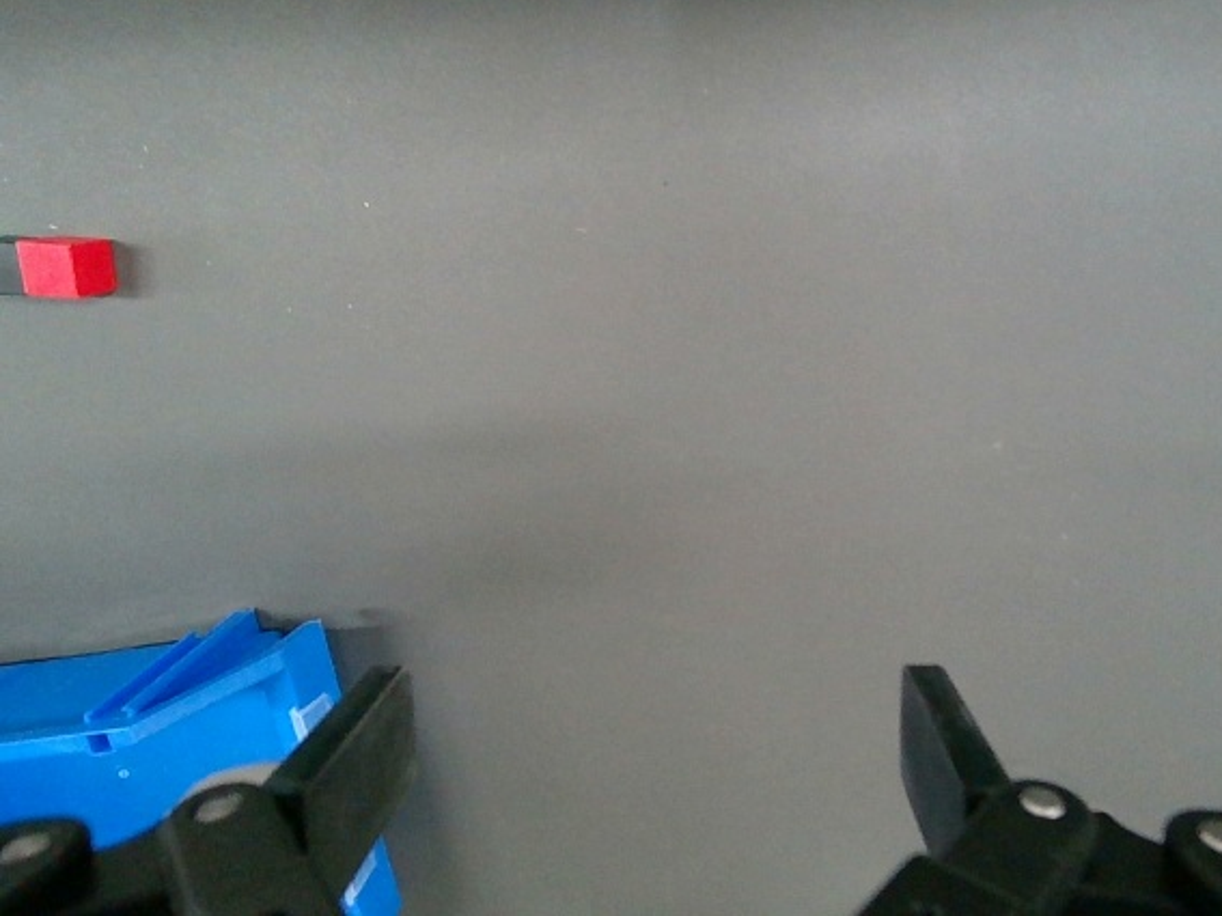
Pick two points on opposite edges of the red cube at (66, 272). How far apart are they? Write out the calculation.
True span ≈ 3.9 cm
Edges: (66, 238), (66, 298)
Apparent span = 298 - 238 = 60 px
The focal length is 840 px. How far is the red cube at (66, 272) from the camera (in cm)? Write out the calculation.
Depth = focal length · true span / apparent span = 840 · 3.9 / 60 = 54.6 cm
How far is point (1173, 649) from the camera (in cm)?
61.2
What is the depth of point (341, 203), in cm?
54.6
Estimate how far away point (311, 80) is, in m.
0.53
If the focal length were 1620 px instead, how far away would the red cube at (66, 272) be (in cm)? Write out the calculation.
Depth = focal length · true span / apparent span = 1620 · 3.9 / 60 = 105.3 cm
